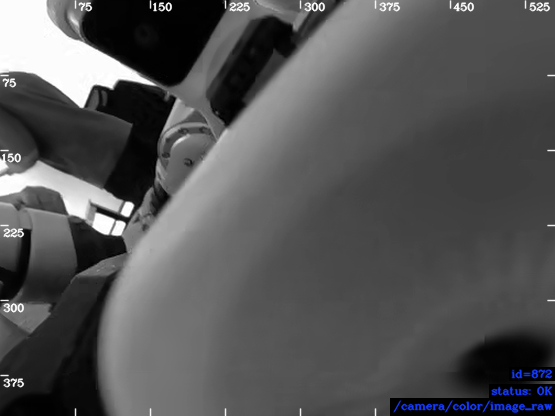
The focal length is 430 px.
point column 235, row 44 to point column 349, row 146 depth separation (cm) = 9.2
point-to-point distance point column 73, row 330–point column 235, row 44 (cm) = 10.9
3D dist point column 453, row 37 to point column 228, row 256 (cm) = 3.8
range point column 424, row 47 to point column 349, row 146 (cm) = 1.4
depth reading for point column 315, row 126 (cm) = 5.3
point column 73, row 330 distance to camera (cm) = 6.7
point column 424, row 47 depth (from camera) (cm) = 5.0
